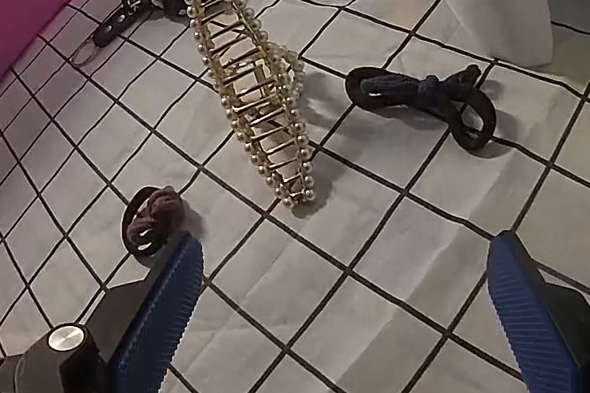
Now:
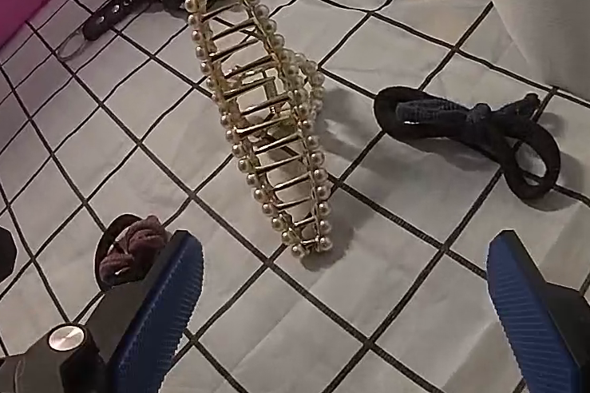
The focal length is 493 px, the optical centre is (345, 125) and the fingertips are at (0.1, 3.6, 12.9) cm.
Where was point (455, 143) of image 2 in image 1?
[411, 109]
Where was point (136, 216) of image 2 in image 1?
[154, 188]
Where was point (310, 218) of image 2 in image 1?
[296, 175]
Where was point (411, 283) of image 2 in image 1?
[379, 221]
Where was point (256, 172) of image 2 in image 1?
[252, 141]
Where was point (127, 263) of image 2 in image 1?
[150, 225]
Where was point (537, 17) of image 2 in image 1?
[470, 3]
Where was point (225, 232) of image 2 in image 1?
[229, 194]
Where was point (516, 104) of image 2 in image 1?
[458, 74]
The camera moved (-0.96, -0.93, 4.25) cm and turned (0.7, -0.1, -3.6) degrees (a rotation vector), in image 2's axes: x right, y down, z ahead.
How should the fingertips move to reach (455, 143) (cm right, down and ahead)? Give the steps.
Match in image 1: (411, 109)
Lens distortion: small
With the camera's turn undone = (411, 109) rotated by (-0.7, 0.1, 3.6) degrees = (413, 119)
Shift in x = 413 - 455 = -42 px
Pixels from centre = 413 - 345 = 68 px
Depth = (focal length * move right - pixels from centre * move ahead) / shift = (493 * (-0.96) - 68 * 4.25) / (-42) = (-473.28 - 289) / (-42) = -762.28 / (-42) = 18.1 cm
Right of the camera = (x - centre x) * depth / focal length = (455 - 345) * 18.1 / 493 = 4.0 cm
Down from the camera = (y - centre y) * depth / focal length = (143 - 125) * 18.1 / 493 = 0.7 cm
From the fingertips = (right, down, depth) - fingertips = (4.0, 0.7, 18.1) - (0.1, 3.6, 12.9) = (3.9, -2.9, 5.2) cm
Between the fingers? no
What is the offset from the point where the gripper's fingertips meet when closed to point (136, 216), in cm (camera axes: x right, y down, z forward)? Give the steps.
Match in image 1: (154, 188)
Lens distortion: too large to triangulate
Estimated depth ~ 18.1 cm
Right of the camera ~ -8.3 cm
Down from the camera ~ 3.6 cm
From the fingertips = (right, down, depth) - fingertips = (-8.3, 3.6, 18.1) - (0.1, 3.6, 12.9) = (-8.4, 0.0, 5.2) cm
Between the fingers? no
